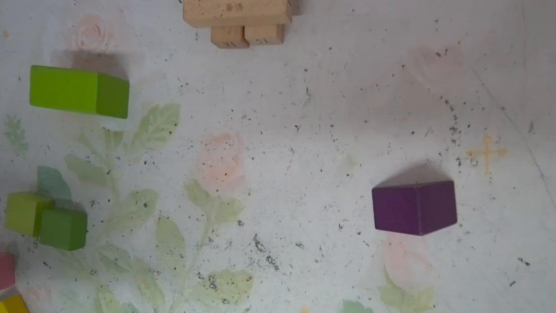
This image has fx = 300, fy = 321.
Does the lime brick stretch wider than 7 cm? no
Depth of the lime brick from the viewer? 22.4 cm
